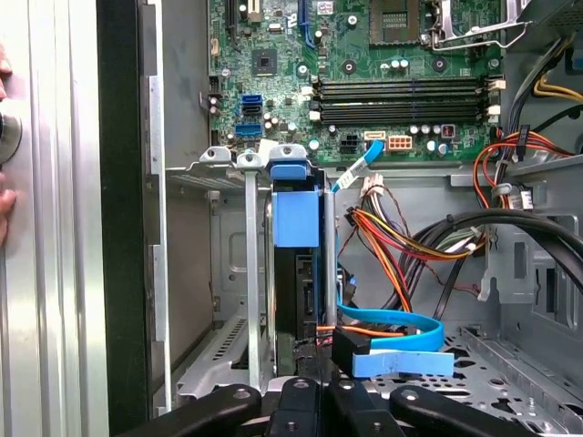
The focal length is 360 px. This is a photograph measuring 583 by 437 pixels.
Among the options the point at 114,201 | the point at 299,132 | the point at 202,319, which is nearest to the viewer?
the point at 114,201

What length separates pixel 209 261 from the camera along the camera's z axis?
0.32 m

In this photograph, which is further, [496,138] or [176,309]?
[496,138]

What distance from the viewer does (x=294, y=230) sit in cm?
16.9

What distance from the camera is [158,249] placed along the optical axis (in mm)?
164

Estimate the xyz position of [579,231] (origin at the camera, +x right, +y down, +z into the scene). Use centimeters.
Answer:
(17.1, 0.5, 21.1)

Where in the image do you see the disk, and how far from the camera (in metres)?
(298, 274), 0.174 metres

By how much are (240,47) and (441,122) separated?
0.18 m

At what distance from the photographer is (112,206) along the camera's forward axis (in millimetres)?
158

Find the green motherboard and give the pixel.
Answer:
(364,82)

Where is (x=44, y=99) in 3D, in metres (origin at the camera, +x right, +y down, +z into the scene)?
(-0.237, -0.118, 0.342)

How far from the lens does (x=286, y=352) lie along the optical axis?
174 mm

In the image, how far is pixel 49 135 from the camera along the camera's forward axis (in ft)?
1.12

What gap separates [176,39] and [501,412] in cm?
30.2

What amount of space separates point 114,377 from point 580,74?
15.86 inches

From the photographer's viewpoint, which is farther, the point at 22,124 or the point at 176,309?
the point at 22,124

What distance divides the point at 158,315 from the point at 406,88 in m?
0.26

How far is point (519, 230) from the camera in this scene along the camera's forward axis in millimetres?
256

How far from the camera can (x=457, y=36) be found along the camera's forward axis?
28.4cm
